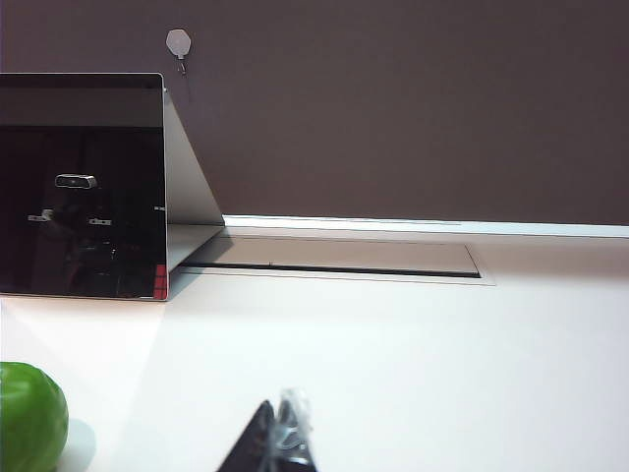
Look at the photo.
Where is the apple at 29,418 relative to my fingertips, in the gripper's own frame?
left 15.5 cm / down 13.6 cm / forward 9.3 cm
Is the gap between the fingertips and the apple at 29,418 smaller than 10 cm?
nope
